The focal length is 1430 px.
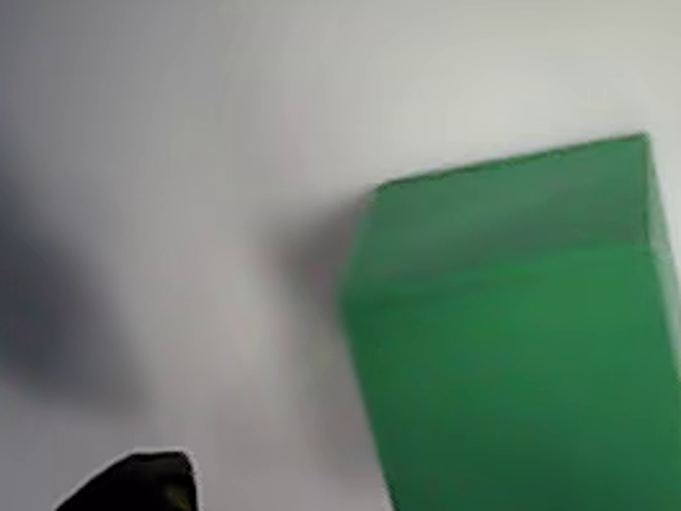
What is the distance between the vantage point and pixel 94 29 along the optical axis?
9.9 cm

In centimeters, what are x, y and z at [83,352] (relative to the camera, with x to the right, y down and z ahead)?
(-2.0, 0.8, 10.9)

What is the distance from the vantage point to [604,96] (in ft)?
0.31

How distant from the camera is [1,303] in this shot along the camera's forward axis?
0.11 metres

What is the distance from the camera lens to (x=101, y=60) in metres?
0.10

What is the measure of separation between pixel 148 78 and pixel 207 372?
2.3cm

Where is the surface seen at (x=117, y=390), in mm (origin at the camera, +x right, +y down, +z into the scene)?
(-18, 11, 109)

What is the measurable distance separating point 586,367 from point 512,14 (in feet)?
0.08

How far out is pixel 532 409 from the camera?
0.08 meters

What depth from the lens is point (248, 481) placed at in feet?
0.36

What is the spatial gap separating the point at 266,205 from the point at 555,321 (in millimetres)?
28

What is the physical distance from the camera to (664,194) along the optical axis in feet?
0.32

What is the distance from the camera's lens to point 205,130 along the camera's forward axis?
100mm

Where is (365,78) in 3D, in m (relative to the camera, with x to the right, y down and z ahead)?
(0.002, -0.012, 0.097)

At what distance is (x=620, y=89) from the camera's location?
94 mm
